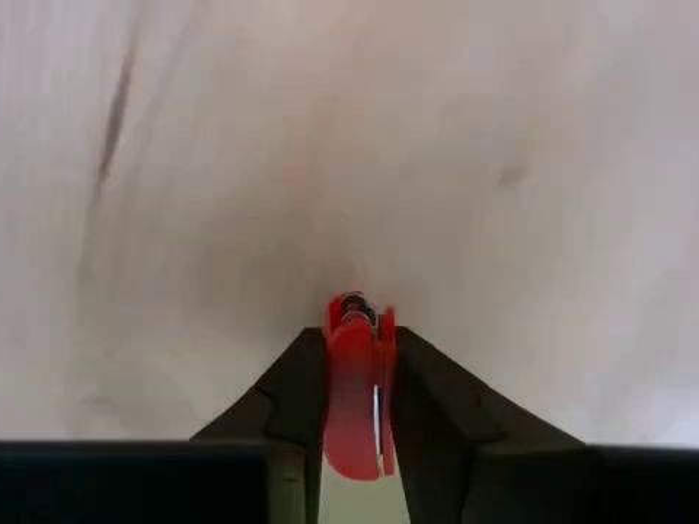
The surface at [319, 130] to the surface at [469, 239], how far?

My estimate is 4 cm.

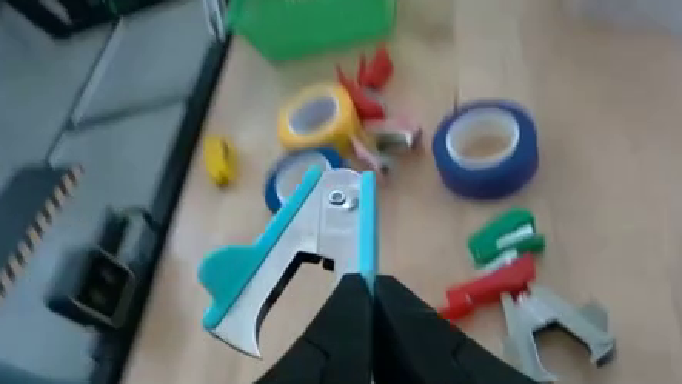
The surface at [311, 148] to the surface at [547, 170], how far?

My estimate is 15 cm.

